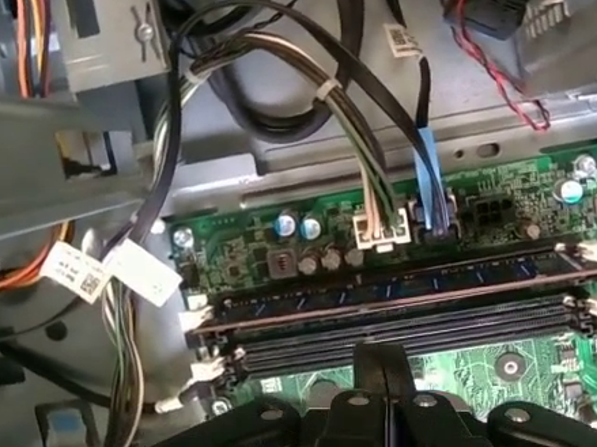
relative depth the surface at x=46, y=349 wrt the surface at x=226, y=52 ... 0.078 metres
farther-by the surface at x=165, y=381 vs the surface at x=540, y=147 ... 0.040 metres
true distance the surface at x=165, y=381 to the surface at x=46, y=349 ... 0.055 metres
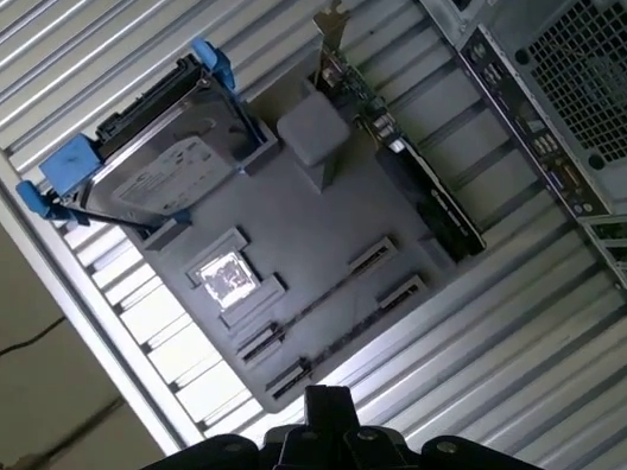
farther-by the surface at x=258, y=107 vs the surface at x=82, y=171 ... 0.155 metres
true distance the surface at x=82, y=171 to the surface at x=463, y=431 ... 0.334 metres
